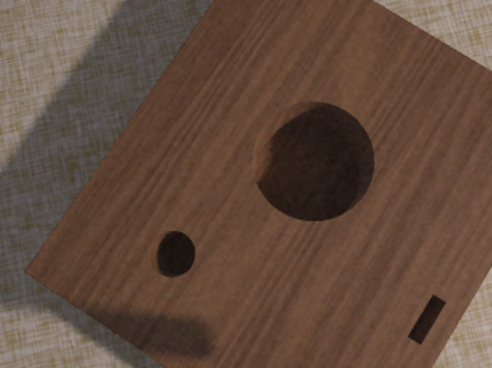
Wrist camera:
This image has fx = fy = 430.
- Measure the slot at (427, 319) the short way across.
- 0.2 in
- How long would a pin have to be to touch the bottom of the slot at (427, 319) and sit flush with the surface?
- 0.4 in
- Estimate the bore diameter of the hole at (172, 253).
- 0.7 in
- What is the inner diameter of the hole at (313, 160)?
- 1.9 in
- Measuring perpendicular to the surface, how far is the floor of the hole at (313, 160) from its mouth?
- 1.2 in
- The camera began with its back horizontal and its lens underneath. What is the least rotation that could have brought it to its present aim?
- 10 degrees
